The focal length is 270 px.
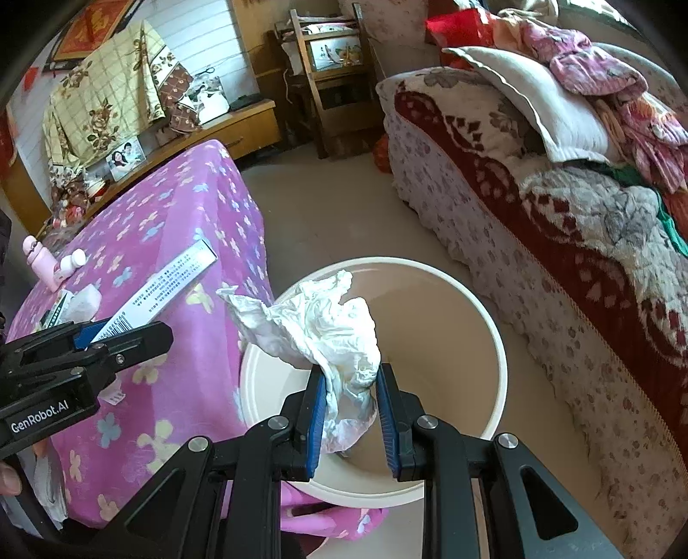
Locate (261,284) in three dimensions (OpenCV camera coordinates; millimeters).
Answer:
(-179, -46, 540)

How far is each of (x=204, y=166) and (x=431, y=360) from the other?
57.5cm

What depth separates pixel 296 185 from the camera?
1.177 meters

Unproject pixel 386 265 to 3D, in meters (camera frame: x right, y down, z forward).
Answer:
(0.047, -0.047, 0.305)

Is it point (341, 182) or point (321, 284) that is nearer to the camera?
point (321, 284)

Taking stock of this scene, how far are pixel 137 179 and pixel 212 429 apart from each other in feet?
5.345

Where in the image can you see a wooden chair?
[327,69]

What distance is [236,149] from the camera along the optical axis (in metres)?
1.191

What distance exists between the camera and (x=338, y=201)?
1.030 meters

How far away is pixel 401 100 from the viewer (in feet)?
1.603

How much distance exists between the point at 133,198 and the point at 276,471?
2.496 feet

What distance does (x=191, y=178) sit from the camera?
0.412 meters

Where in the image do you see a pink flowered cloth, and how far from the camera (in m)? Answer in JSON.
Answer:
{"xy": [181, 215], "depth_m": 0.319}

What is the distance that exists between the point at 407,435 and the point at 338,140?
55.53 inches

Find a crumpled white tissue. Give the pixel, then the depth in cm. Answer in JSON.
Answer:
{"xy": [327, 327], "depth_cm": 12.0}

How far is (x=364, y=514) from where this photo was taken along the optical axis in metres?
0.288

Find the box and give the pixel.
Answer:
(172, 280)

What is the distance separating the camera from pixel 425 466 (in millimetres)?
64

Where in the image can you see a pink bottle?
[41,262]

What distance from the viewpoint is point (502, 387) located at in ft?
0.653

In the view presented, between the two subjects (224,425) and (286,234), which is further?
(286,234)

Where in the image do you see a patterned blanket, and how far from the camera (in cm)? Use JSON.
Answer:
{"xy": [559, 207], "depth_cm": 29.0}
